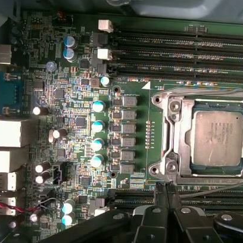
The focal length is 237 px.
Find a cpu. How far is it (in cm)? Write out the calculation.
Position in the image: (217, 143)
Opposite edges: (217, 111), (217, 166)
Apparent size = 166 − 111 = 55 px
True size ≈ 4.3 cm
Distance from the camera = focal length × true size ÷ apparent size = 237 × 4.3 ÷ 55 = 18.5 cm
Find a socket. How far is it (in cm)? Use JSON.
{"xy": [170, 140], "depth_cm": 18.4}
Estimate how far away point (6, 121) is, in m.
0.152
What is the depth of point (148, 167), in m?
0.189
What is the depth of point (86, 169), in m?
0.186
